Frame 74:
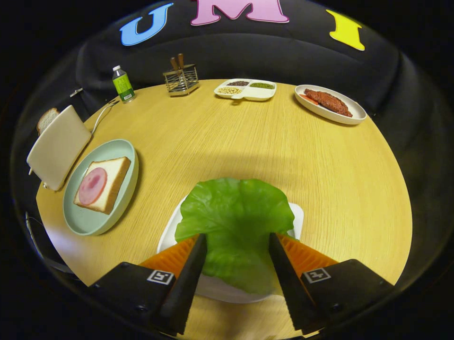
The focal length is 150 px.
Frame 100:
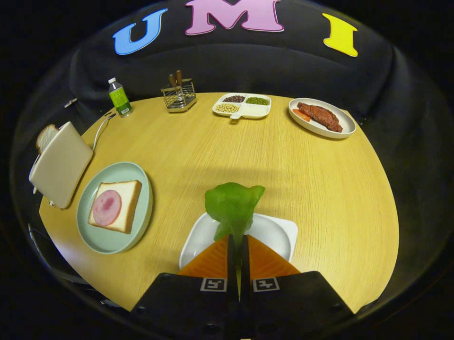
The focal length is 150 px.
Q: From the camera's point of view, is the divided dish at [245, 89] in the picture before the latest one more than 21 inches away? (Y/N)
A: N.
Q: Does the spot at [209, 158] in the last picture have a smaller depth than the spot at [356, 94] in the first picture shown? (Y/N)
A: Y.
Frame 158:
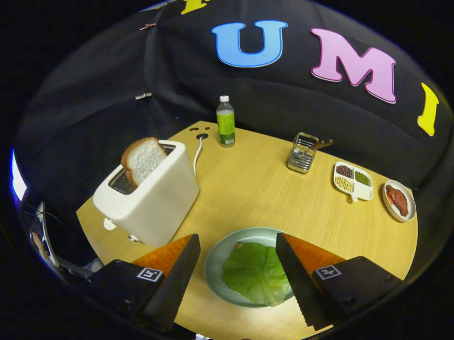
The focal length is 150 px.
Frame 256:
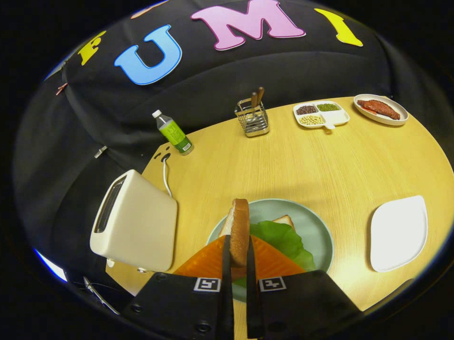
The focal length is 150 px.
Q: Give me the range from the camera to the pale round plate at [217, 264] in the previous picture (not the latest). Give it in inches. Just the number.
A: 9.2
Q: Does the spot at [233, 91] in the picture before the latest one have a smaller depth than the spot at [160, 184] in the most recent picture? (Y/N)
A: N.
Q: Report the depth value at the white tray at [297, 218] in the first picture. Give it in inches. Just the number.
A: 5.8
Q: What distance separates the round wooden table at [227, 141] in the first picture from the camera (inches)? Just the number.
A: 9.7
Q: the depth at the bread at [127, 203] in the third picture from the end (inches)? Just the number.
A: 8.2
